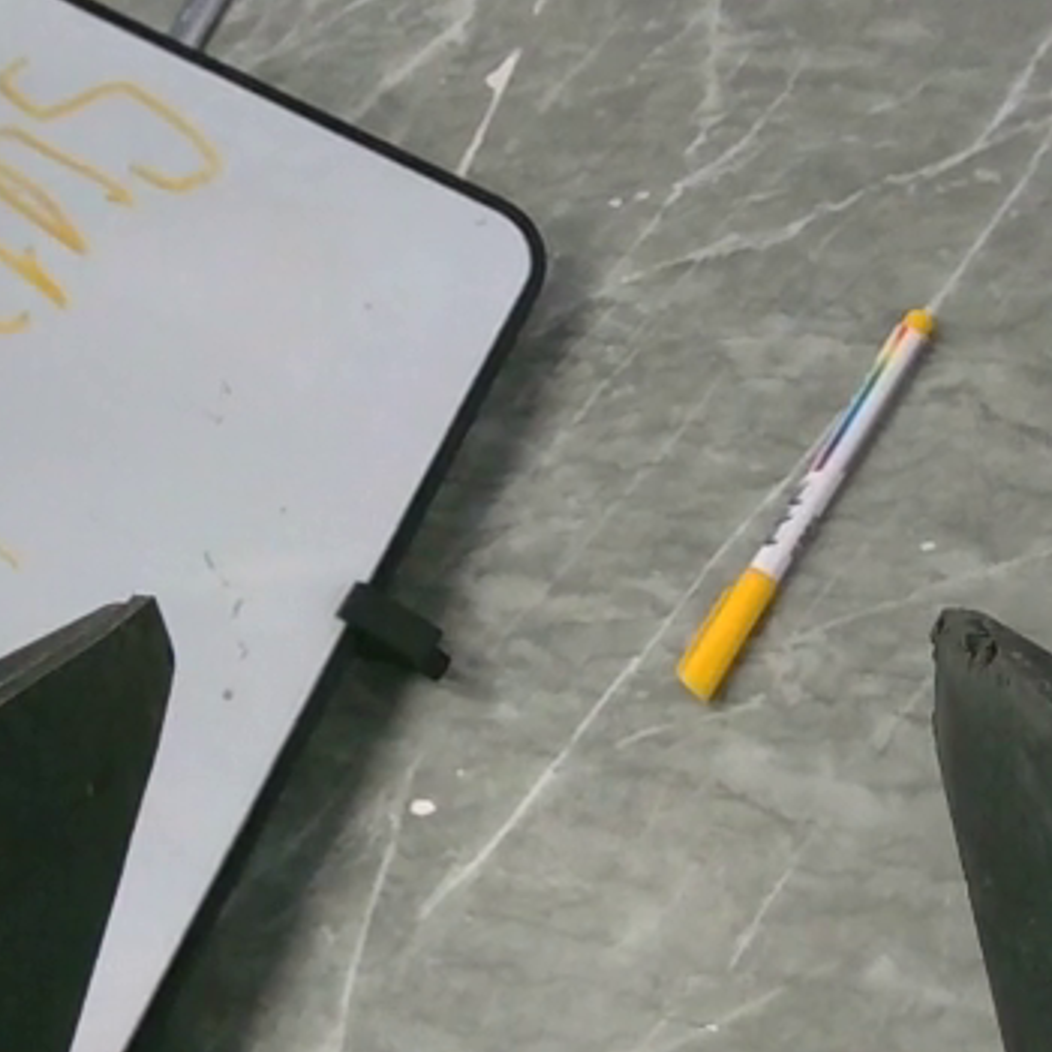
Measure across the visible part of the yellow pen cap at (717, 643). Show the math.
Physical size: about 4.1 cm
Edge pixels: (690, 689), (762, 571)
Size in pixels = sqrt((762 - 690)^2 + (689 - 571)^2) = 138 px
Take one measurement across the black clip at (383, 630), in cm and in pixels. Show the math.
Physical size: about 3.8 cm
Edge pixels: (344, 605), (446, 669)
Size in pixels = sqrt((446 - 344)^2 + (669 - 605)^2) = 120 px
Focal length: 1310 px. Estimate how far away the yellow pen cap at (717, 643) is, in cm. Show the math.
Depth = focal length * physical size / size in pixels = 1310 * 4.1 / 138 = 38.9 cm
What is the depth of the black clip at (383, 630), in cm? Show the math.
Depth = focal length * physical size / size in pixels = 1310 * 3.8 / 120 = 41.5 cm
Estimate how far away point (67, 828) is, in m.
0.12
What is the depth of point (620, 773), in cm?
38.6
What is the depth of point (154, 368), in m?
0.41
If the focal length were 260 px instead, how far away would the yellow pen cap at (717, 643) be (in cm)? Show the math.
Depth = focal length * physical size / size in pixels = 260 * 4.1 / 138 = 7.7 cm
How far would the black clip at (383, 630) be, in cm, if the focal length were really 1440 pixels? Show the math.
Depth = focal length * physical size / size in pixels = 1440 * 3.8 / 120 = 45.6 cm
